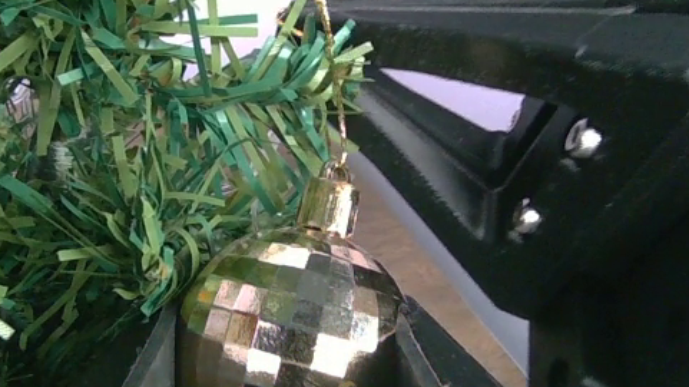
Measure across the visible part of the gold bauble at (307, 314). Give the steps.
Real size ≈ 3.1 cm
Edge pixels: (181, 314), (397, 314)
Size in the image = 397 − 181 = 216 px
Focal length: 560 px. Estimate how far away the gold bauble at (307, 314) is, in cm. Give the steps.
Depth = focal length × real size / size in the image = 560 × 3.1 / 216 = 8.0 cm
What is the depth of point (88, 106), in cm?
8.7
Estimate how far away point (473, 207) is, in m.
0.121
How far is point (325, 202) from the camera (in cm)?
9.4
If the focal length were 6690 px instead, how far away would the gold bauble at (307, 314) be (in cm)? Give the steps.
Depth = focal length × real size / size in the image = 6690 × 3.1 / 216 = 96.0 cm
